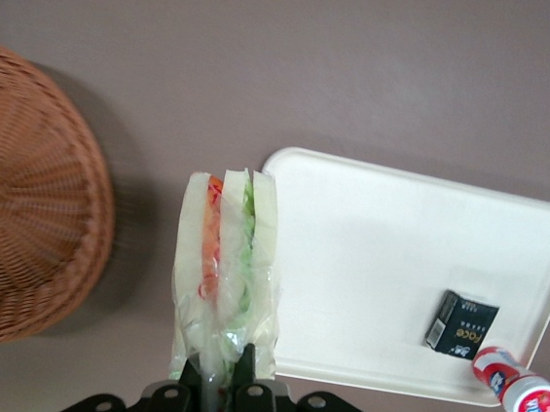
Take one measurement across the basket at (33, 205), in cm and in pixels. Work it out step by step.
True size ≈ 25.4 cm
Edge pixels: (33, 66), (33, 333)
Size in the image = 333 - 66 = 267 px
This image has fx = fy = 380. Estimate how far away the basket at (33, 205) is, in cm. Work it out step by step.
Distance = focal length × true size / size in the image = 380 × 25.4 / 267 = 36.1 cm
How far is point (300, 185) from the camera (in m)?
0.41
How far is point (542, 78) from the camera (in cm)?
39.0
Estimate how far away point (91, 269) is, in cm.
37.3
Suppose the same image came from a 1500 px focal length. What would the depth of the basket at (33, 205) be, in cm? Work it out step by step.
Distance = focal length × true size / size in the image = 1500 × 25.4 / 267 = 142.7 cm
